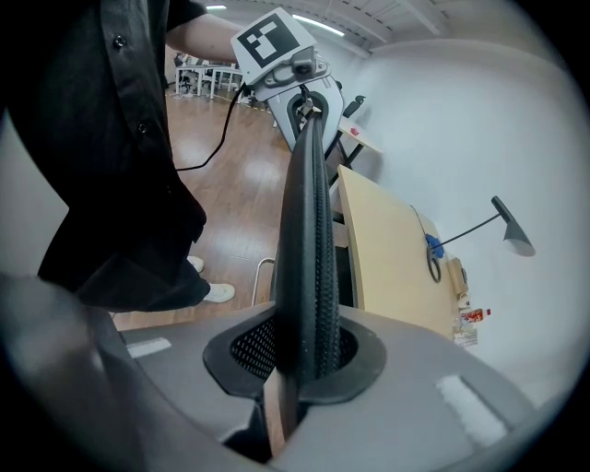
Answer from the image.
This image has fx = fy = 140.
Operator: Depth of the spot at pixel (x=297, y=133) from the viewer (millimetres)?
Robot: 170 millimetres.
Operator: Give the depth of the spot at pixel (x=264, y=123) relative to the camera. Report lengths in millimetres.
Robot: 2153 millimetres, roughly.
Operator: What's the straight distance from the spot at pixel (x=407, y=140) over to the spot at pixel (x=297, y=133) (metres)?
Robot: Estimated: 1.941 metres.
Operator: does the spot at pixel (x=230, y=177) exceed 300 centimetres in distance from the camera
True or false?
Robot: false
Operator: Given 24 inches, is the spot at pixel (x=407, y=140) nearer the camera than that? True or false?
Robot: false
